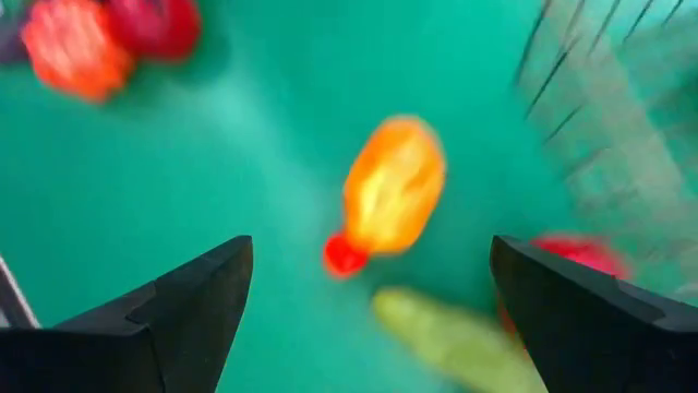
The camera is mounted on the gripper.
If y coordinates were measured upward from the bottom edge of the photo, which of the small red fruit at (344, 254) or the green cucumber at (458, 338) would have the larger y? the small red fruit
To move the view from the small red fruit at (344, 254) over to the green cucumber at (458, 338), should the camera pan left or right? right
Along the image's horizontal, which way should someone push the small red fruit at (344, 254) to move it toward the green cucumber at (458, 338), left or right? right
